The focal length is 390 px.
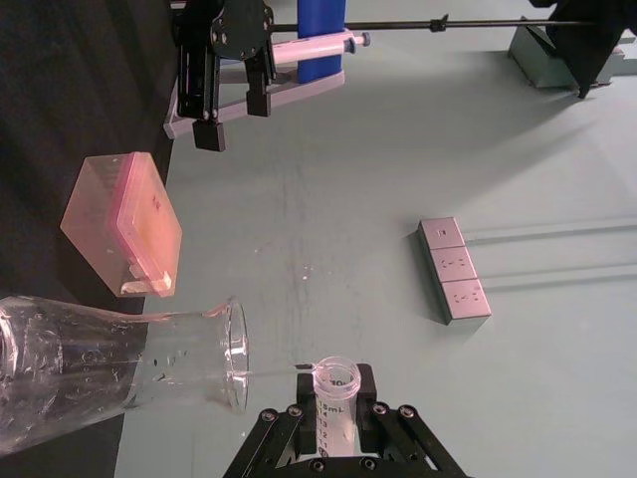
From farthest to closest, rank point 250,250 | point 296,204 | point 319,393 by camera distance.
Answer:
point 296,204 > point 250,250 > point 319,393

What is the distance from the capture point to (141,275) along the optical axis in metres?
0.347

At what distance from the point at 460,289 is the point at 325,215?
359 millimetres

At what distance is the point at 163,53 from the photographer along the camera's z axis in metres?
0.577

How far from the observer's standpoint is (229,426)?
699 mm

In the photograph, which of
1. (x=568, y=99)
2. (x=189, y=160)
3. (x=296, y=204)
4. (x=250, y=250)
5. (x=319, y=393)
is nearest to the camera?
(x=319, y=393)

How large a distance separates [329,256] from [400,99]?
656 mm

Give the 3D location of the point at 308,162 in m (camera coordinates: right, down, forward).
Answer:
(-0.025, -0.213, 1.084)

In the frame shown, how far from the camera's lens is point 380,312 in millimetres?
836

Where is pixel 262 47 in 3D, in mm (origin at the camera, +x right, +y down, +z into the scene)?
(-39, -139, 281)

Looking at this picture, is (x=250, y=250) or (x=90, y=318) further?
(x=250, y=250)

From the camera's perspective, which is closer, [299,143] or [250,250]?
[250,250]

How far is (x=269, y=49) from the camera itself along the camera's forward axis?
0.292 m

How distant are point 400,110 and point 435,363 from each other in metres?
0.801

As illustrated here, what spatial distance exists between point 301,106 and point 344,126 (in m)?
0.165

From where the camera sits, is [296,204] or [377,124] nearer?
[296,204]

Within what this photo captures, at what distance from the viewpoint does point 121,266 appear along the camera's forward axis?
343 mm

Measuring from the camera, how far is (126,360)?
13.5 cm

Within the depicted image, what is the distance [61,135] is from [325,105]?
1019 millimetres

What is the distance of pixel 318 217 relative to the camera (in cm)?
97.6

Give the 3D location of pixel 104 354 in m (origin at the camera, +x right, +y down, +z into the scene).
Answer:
(-0.074, 0.040, 0.136)

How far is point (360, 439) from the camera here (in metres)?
0.139

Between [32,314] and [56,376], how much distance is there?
0.026m
